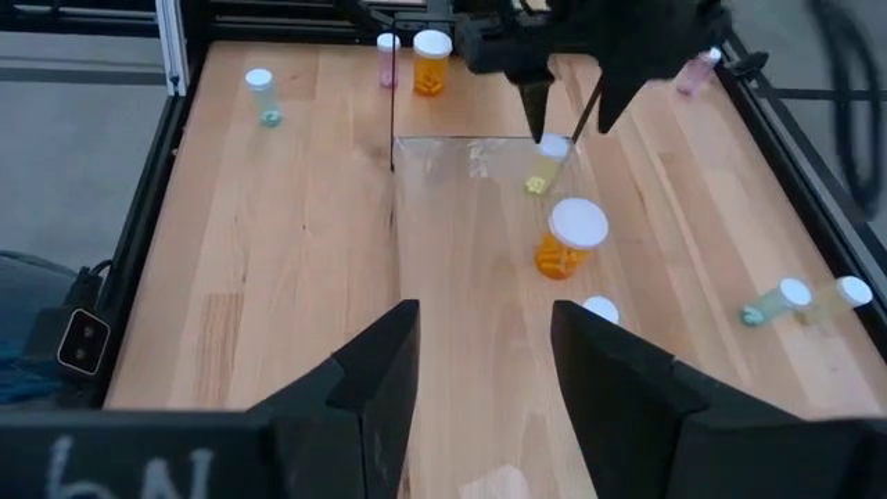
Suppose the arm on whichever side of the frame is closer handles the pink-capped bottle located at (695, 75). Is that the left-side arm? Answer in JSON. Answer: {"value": "no"}
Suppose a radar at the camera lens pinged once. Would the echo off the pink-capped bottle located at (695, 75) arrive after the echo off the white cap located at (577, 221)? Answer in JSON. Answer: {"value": "yes"}
